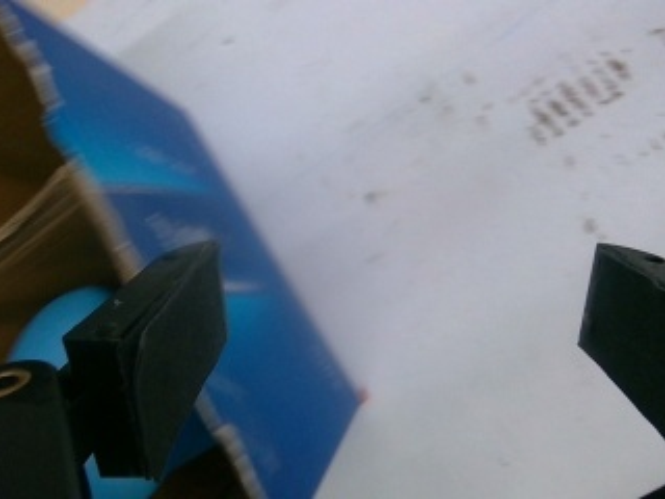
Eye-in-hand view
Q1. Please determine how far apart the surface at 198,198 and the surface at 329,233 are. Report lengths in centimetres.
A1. 10

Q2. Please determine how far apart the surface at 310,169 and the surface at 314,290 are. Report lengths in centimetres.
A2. 8

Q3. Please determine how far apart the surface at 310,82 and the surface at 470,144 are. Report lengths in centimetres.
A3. 12

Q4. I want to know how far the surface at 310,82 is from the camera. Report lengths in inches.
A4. 13

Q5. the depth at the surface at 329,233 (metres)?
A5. 0.31

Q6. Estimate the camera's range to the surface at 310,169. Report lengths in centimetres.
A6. 32

